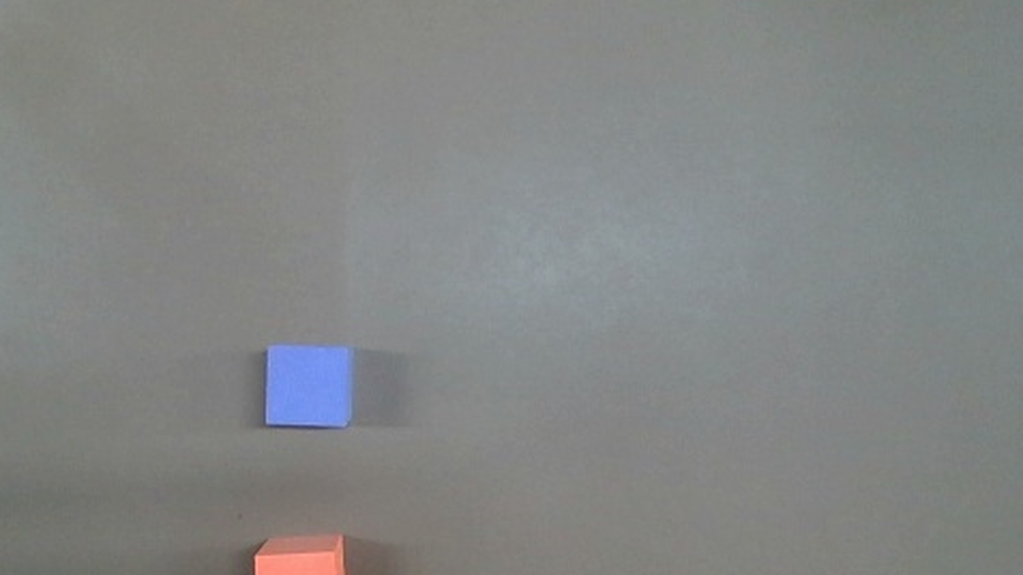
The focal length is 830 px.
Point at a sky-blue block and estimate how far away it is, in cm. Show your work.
Location: (309, 382)
Endpoints: (267, 386), (352, 386)
Span in the image = 352 − 267 = 85 px
Actual span ≈ 6.5 cm
Depth = focal length × actual span / span in the image = 830 × 6.5 / 85 = 63.5 cm
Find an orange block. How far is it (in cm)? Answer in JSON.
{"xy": [299, 571], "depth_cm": 64.4}
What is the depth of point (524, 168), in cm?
68.2
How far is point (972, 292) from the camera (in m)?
0.69
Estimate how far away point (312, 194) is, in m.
0.68
